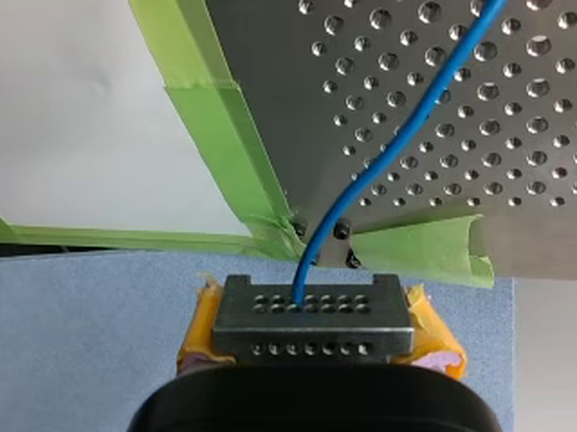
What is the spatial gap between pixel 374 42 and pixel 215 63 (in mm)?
82

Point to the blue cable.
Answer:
(404, 126)

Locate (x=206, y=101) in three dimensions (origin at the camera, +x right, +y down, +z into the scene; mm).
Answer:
(-44, -62, 296)

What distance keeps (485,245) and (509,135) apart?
0.09 metres

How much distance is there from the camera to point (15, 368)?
1.914ft

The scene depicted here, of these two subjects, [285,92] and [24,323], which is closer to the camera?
[285,92]

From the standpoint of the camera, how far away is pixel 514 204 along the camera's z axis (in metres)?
0.29

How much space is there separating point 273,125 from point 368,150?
0.05 metres

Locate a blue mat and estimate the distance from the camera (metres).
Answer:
[80, 315], 0.519 metres

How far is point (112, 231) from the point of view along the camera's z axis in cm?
44.4

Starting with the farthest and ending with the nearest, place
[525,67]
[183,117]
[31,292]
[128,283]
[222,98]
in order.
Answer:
[31,292] > [128,283] > [183,117] > [222,98] > [525,67]

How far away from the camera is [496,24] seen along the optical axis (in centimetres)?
21.8

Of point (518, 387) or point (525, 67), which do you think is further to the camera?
point (518, 387)

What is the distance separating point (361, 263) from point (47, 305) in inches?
12.73

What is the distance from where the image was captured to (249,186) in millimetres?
341

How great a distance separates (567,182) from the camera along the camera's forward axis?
269 mm

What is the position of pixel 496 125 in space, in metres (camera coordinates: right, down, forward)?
(0.098, -0.043, 0.256)

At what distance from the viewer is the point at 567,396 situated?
50.4 cm

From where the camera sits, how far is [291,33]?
0.25m
